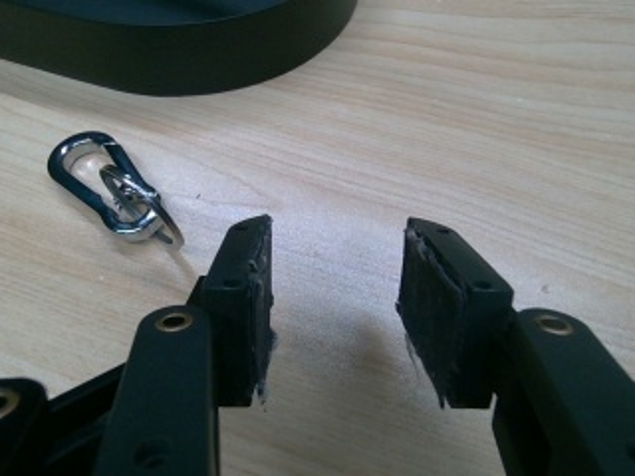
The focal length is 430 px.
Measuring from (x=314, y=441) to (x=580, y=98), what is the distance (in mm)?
160

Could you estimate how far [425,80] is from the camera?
0.169m

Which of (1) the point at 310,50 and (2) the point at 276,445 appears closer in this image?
(2) the point at 276,445

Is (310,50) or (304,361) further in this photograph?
(310,50)

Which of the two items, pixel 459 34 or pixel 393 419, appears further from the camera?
pixel 459 34

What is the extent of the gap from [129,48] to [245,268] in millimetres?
105

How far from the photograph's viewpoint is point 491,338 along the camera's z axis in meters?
0.073

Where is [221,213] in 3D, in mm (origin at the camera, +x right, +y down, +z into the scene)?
(-31, -8, 137)

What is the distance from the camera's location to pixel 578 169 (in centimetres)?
15.3

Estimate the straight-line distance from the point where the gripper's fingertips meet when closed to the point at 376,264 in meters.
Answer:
0.023

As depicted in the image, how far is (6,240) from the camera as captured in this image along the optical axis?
12.7cm

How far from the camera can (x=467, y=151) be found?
15.4 centimetres

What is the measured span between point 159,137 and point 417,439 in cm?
12.4

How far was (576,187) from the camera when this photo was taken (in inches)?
5.88

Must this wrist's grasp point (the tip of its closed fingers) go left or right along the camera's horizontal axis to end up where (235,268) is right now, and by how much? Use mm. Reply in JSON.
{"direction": "left", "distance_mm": 20}

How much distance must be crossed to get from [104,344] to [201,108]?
0.289ft

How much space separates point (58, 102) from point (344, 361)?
137mm

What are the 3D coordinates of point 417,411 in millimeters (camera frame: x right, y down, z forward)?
(26, 45, 112)

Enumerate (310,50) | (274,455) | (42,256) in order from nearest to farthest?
1. (274,455)
2. (42,256)
3. (310,50)

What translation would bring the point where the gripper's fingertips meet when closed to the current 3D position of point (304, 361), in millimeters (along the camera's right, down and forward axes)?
(-8, 27, 4)

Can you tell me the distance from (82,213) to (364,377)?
99 mm

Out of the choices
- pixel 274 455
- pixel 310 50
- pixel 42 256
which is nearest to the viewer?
pixel 274 455

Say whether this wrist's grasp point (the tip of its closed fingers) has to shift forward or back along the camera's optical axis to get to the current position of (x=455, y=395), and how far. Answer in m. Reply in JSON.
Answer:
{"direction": "back", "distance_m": 0.035}

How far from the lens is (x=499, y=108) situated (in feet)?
0.540

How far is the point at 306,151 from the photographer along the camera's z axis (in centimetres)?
15.0

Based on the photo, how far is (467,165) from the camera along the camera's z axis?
15.1 centimetres

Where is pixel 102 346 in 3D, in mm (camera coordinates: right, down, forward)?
(-59, 29, 115)
